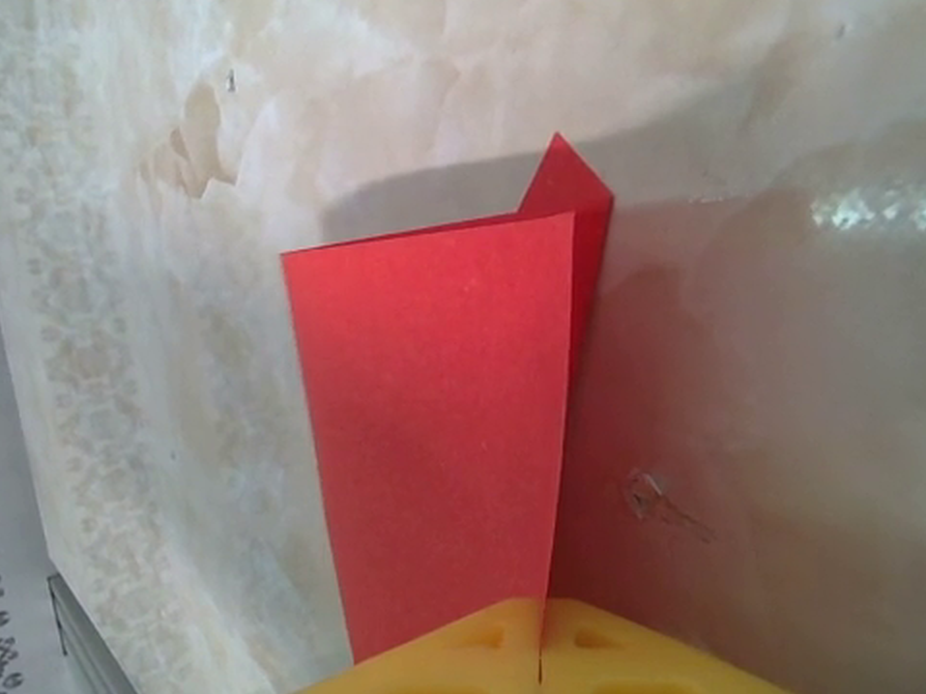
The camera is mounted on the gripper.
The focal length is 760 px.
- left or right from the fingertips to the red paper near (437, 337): left
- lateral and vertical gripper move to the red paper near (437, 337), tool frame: left: 0.7 in / up: 0.8 in
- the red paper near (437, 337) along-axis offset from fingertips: 1.7 in
